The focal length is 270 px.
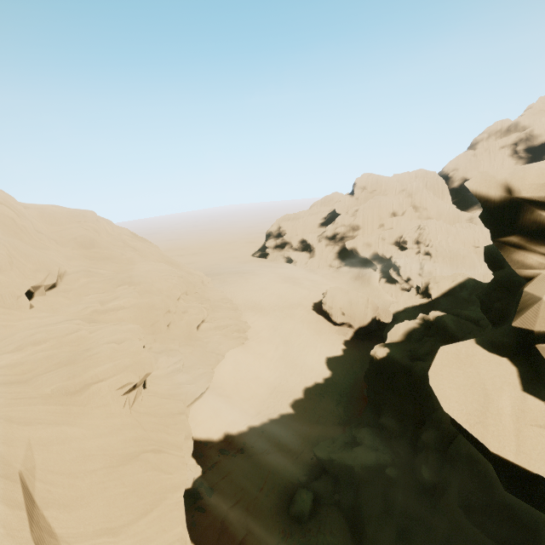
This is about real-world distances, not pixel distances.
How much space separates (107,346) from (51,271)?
9.24m

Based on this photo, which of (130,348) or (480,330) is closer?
(130,348)

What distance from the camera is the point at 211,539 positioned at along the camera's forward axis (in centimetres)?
1427

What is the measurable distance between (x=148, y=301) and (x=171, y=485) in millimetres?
15140

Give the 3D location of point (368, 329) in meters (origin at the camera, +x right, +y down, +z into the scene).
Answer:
(15.19, 8.98, 43.22)

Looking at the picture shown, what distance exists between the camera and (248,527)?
1587 cm

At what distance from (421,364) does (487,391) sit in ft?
53.1

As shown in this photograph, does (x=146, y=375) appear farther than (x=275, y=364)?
No

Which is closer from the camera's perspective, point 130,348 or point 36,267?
point 130,348

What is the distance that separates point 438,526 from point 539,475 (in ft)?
46.9

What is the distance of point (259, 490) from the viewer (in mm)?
18438

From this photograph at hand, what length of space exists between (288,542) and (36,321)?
19591mm

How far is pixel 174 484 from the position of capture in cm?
1294

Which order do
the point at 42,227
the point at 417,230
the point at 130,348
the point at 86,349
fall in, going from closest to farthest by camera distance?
the point at 86,349 → the point at 130,348 → the point at 42,227 → the point at 417,230

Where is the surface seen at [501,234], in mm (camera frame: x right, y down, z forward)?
(4981, -822, 5914)

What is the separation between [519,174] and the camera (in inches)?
223

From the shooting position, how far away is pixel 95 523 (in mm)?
9195

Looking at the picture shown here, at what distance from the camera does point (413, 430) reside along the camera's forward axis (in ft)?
57.2

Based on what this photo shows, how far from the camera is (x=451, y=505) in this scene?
529 inches

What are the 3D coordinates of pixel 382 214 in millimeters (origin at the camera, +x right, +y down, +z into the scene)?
(31920, -16884, 78875)

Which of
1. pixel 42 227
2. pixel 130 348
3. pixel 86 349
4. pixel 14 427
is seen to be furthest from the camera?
pixel 42 227

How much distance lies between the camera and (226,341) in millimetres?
32844

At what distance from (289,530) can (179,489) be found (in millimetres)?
7906
